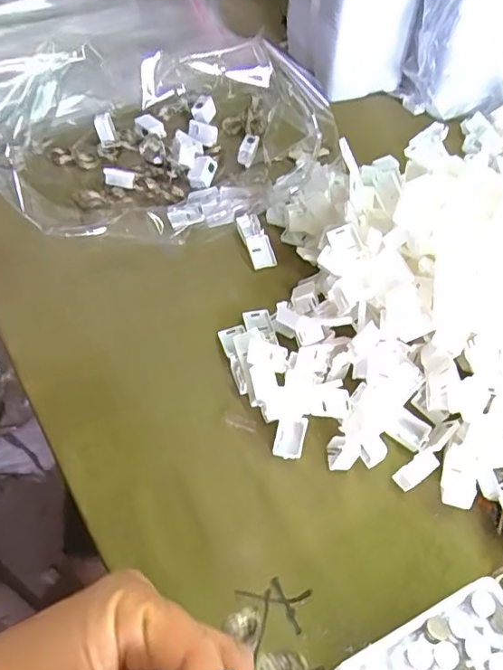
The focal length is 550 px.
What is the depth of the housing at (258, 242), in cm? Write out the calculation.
Edge pixels: (244, 214), (268, 269)
Real size ≈ 4.9 cm
Apparent size = √((268 - 244)² + (269 - 214)²) = 60 px
Depth = focal length · real size / apparent size = 550 · 4.9 / 60 = 44.9 cm
